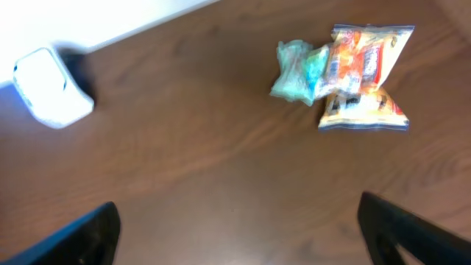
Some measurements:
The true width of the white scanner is 10 centimeters.
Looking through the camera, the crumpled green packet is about 45 centimeters away.
